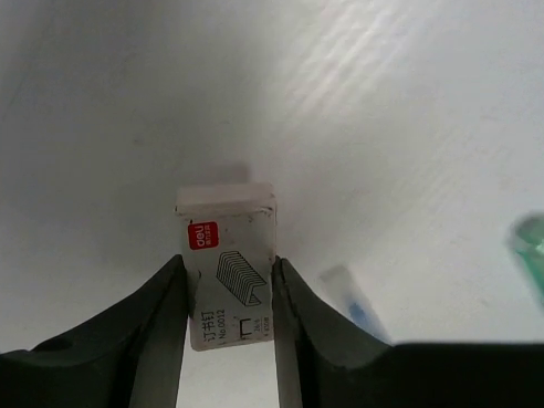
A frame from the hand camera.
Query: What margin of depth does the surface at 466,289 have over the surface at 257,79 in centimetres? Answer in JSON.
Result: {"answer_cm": 4.3}
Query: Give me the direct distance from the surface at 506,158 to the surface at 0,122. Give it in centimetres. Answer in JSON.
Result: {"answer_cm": 18.5}
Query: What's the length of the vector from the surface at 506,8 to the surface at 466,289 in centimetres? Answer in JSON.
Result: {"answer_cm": 11.1}
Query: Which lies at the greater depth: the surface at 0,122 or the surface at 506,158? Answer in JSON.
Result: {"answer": "surface at 506,158"}
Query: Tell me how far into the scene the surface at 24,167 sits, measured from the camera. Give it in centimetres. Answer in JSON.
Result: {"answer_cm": 15.2}
